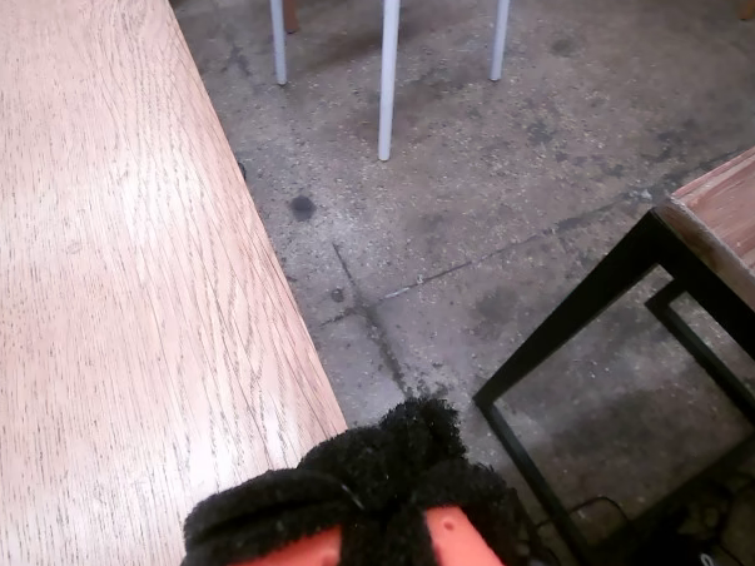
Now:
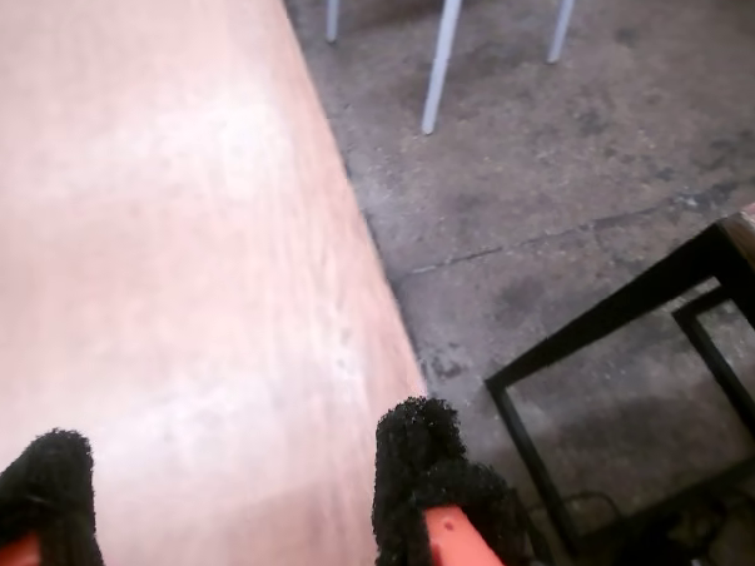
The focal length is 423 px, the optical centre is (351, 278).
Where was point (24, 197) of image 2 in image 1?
out of view
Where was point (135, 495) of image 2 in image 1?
out of view
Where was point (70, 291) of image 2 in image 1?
out of view
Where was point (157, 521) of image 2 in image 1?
out of view
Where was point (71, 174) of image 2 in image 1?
out of view
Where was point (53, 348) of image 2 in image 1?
out of view
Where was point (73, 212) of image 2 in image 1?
out of view
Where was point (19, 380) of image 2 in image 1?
out of view
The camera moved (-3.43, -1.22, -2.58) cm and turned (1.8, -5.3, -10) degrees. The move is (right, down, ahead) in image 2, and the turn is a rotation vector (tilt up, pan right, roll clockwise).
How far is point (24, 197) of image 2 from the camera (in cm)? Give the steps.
Match in image 1: out of view, so can't triangulate
Depth ≈ 16.7 cm
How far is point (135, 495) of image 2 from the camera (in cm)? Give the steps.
Match in image 1: out of view, so can't triangulate
Depth ≈ 12.6 cm
